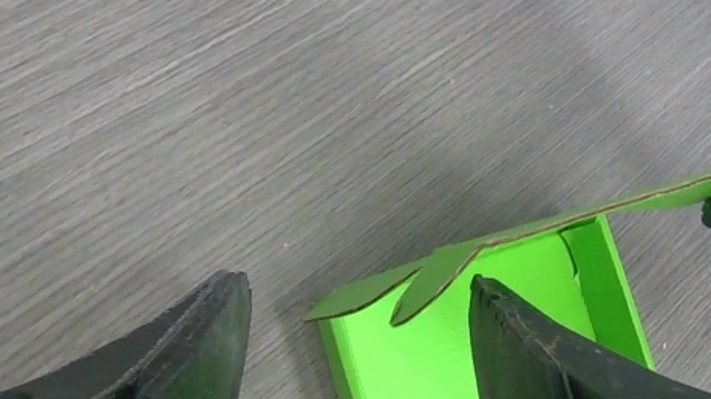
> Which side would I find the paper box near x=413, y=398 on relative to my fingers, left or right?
Right.
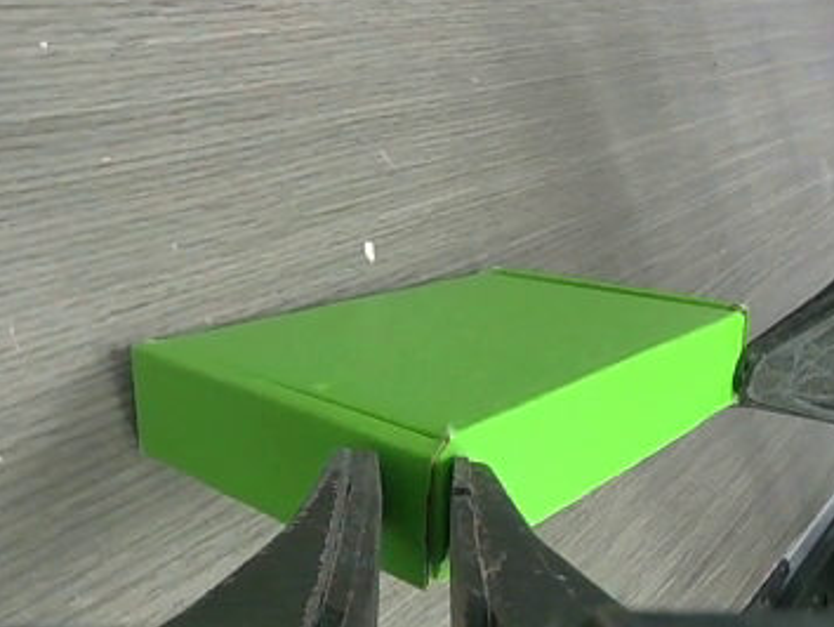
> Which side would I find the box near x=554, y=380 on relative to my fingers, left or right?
Right.
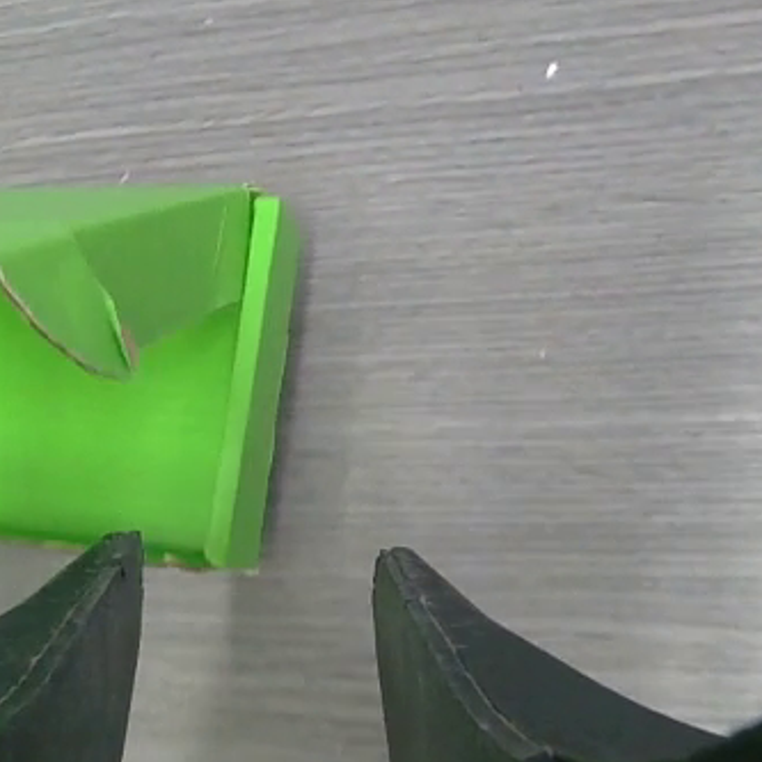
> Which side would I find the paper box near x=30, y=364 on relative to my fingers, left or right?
Left.
